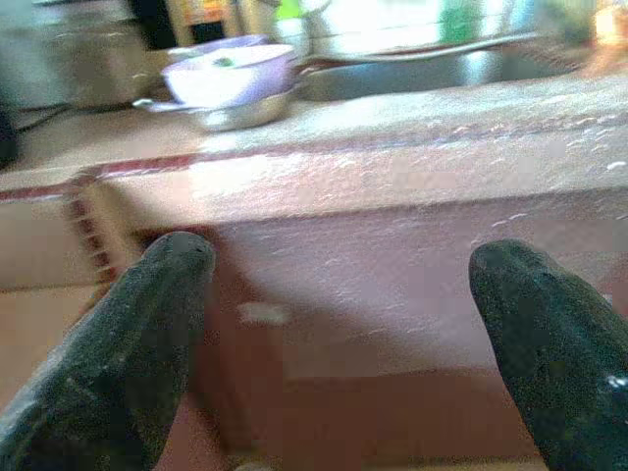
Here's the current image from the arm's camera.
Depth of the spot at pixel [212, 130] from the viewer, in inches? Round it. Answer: About 17 in.
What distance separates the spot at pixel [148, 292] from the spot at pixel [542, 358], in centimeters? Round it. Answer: They're about 7 cm apart.
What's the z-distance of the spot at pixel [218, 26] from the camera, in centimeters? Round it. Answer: Estimated at 67 cm.
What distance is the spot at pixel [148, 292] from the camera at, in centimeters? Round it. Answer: Approximately 7 cm.
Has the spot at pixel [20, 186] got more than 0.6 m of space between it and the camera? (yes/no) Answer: no
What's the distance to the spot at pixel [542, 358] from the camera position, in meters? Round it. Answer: Its depth is about 0.07 m.
